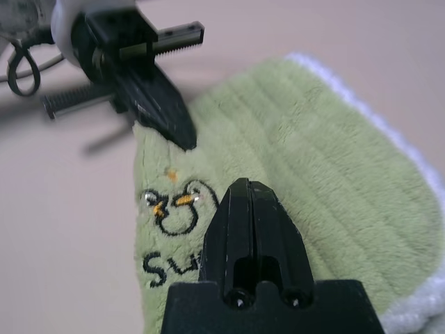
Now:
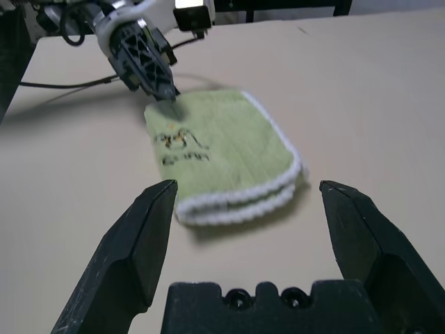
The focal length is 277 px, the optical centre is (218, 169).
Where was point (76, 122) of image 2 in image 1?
[35, 141]
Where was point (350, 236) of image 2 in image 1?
on the gripper
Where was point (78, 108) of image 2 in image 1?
[45, 116]
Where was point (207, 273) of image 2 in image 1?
out of view
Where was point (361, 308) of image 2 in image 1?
on the gripper
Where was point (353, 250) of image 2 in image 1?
on the gripper
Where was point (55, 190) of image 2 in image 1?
out of view
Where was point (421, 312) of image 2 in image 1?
on the gripper
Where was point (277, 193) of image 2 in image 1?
[421, 333]
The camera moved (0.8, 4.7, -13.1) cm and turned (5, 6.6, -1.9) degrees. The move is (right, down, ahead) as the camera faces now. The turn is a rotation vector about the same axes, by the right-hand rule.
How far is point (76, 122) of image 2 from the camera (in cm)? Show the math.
In image 1: (35, 141)
Lens distortion: small
Without the rotation = (35, 141) rotated by (-5, -6.6, 1.9) degrees = (-13, 157)
Parallax in x = -13 - 76 = -89 px
Pixels from centre = -13 - 218 = -231 px
Depth = (focal length * move right - pixels from centre * move ahead) / parallax = (277 * 0.8 - (-231) * (-13.1)) / (-89) = (221.6 - 3026.1) / (-89) = -2804.5 / (-89) = 31.5 cm
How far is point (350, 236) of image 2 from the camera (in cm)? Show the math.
In image 1: it moves with the camera, so can't triangulate
Depth by eye: about 9.5 cm
